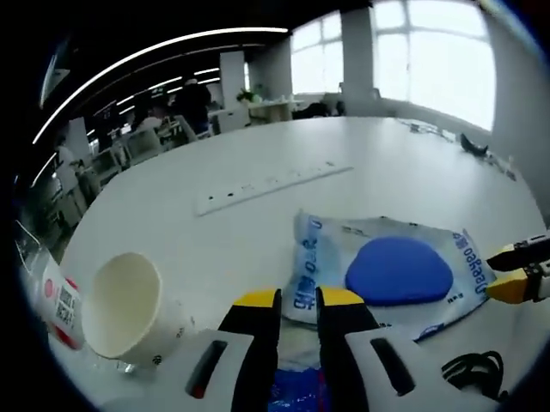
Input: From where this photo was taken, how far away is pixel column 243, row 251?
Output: 7.2 in
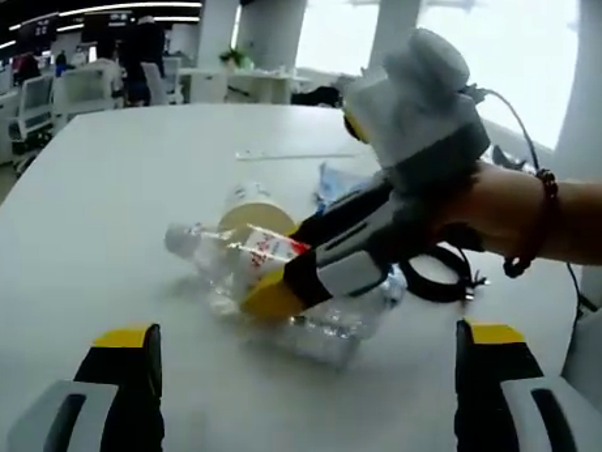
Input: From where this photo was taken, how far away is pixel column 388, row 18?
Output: 95.7 in
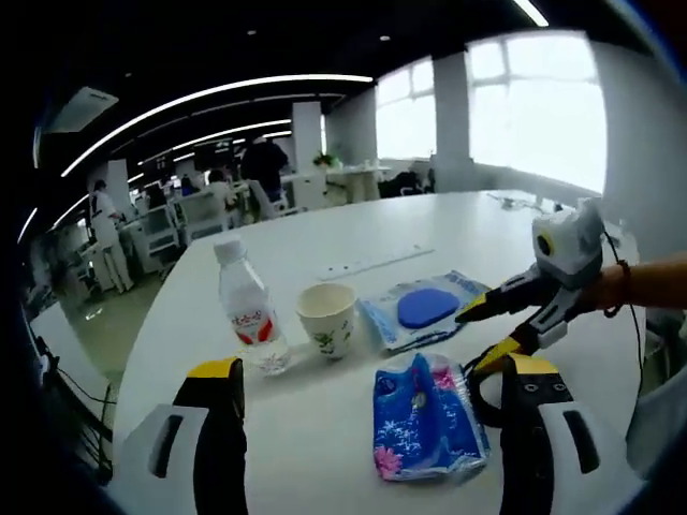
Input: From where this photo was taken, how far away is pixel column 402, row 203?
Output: 39.6 in
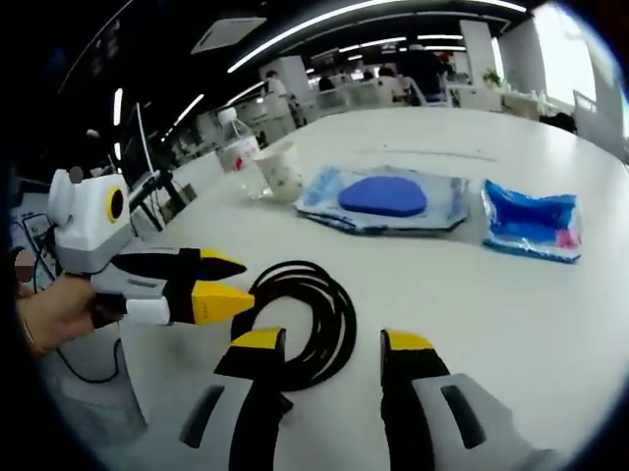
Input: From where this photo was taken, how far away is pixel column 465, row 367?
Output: 3.6 in
